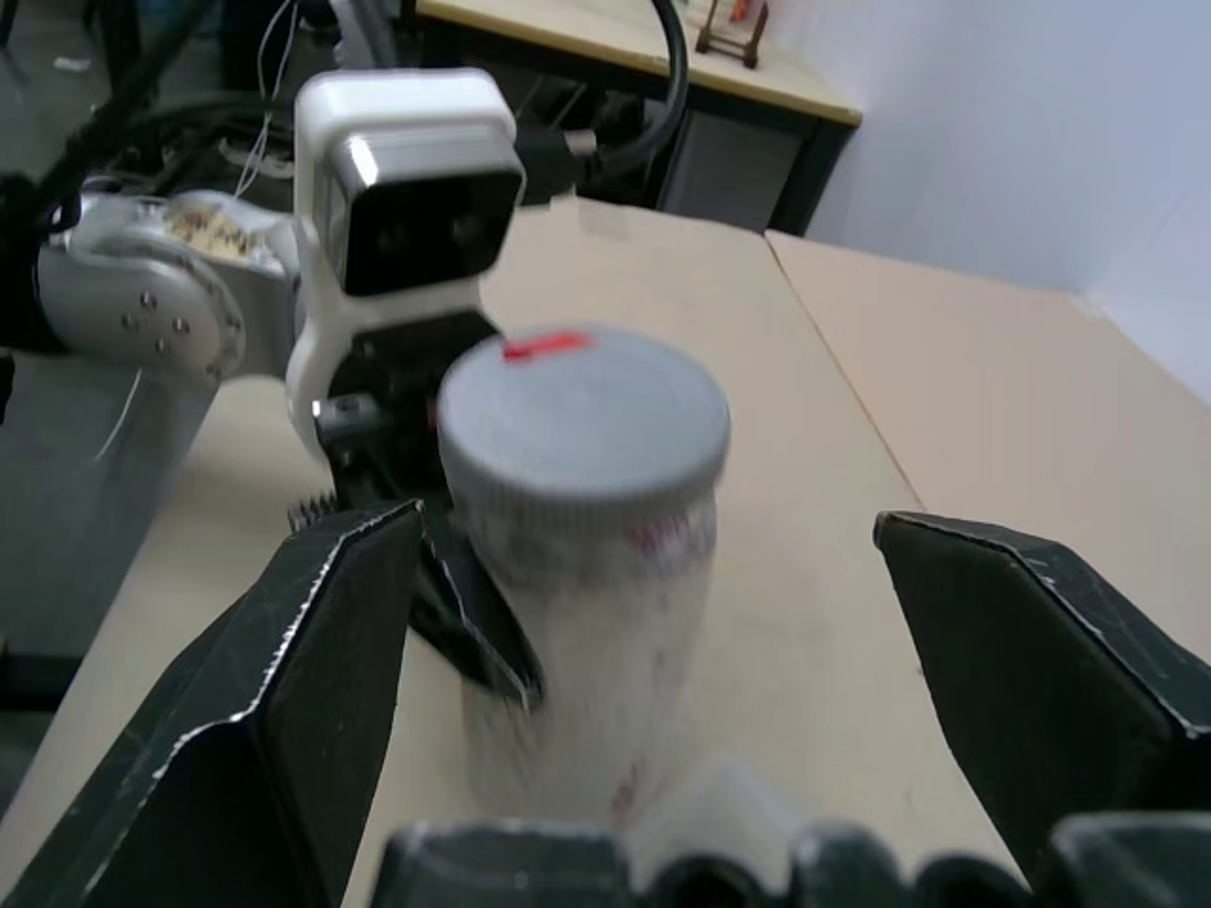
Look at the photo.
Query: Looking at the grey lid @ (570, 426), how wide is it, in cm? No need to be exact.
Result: 5 centimeters
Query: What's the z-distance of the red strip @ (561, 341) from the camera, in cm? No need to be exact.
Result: 16 centimeters
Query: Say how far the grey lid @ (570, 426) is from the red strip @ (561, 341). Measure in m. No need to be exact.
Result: 0.03 meters
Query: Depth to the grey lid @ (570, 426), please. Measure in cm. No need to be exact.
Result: 14 centimeters
